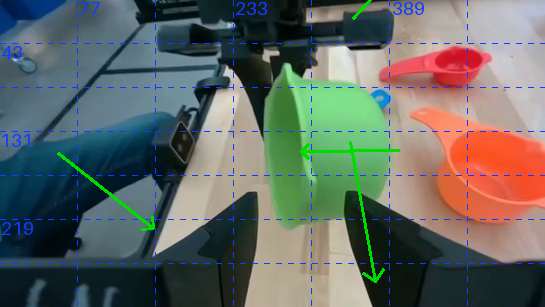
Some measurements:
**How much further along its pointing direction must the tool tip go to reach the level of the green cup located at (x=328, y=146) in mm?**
Approx. 22 mm.

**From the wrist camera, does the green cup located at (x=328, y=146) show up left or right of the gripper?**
My answer: right.

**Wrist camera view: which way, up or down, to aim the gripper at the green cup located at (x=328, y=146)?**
Looks like up.

